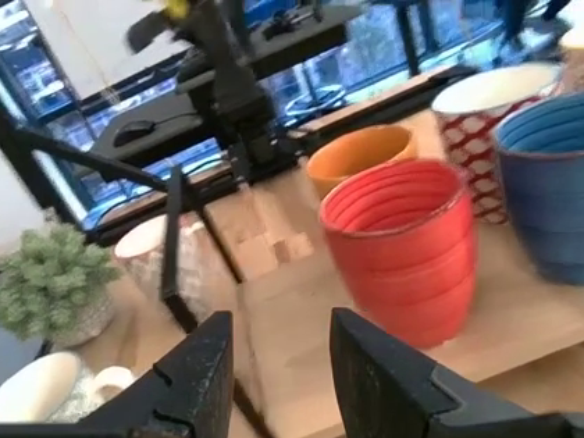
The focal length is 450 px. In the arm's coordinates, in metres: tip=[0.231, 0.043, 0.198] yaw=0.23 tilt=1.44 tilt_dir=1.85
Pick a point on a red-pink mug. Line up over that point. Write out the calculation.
Red-pink mug: pixel (402, 250)
Spot straight below the gripper: below the picture
Gap right in the picture ≈ 0.053 m
Gap up in the picture ≈ 0.128 m
Picture right, in the arm's axes = (cos(yaw), sin(yaw)) = (cos(0.23), sin(0.23)) = (0.974, 0.228)
Picture up, in the arm's axes = (-sin(yaw), cos(yaw)) = (-0.228, 0.974)
Move = gap right × picture right + gap up × picture up = 0.053 × (0.974, 0.228) + 0.128 × (-0.228, 0.974) = (0.022, 0.137) m
Goal = tip + move = (0.231, 0.043) + (0.022, 0.137) = (0.253, 0.180) m
Distance to move = √(0.022² + 0.137²) = 0.139 m
Lined up to begin with (within 0.02 m)? 0.139 ≥ 0.02, so no
